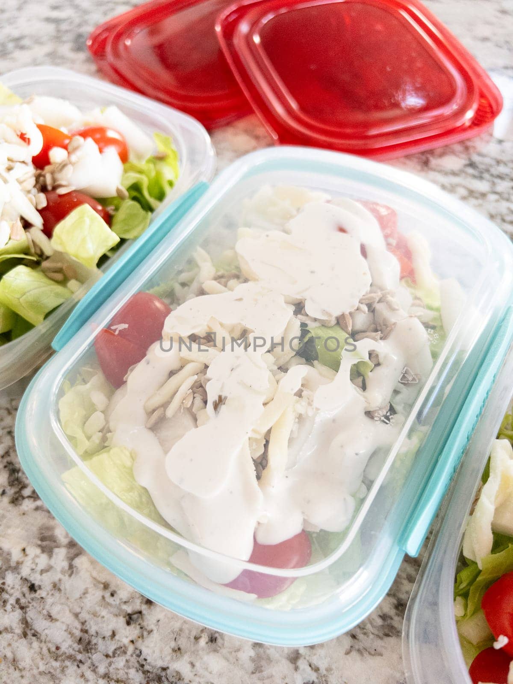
**Question:** Not the length, the width: how wide is the iceberg lettuce at (84, 236)?
**Answer:** 23 mm

**Question:** Which one is physically bigger: the teal latch on container at (127, 264), or the cherry tomato at (130, 337)?
**Answer:** The teal latch on container

**Question:** how far away is the cherry tomato at (130, 337) from the teal latch on container at (127, 264)
**Answer:** 33 mm

